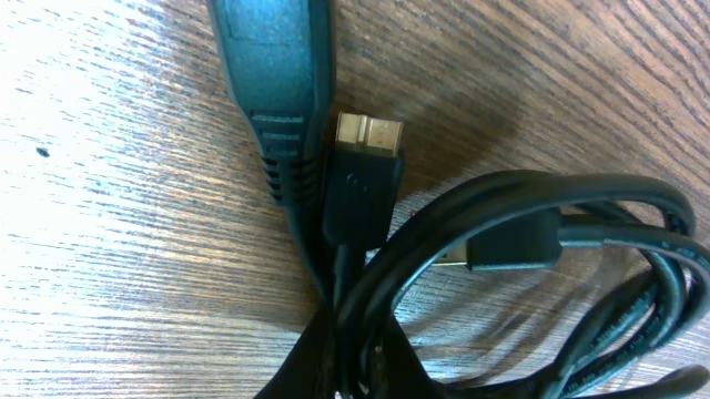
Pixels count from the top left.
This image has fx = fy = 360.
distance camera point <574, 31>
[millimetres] Around 79 mm
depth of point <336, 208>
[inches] Around 2.9 in
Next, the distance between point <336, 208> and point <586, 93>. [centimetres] Around 6.9 cm
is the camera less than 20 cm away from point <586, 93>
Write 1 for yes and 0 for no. 1
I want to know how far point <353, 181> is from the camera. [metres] Around 0.071 m
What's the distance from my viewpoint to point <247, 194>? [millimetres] Around 73 mm
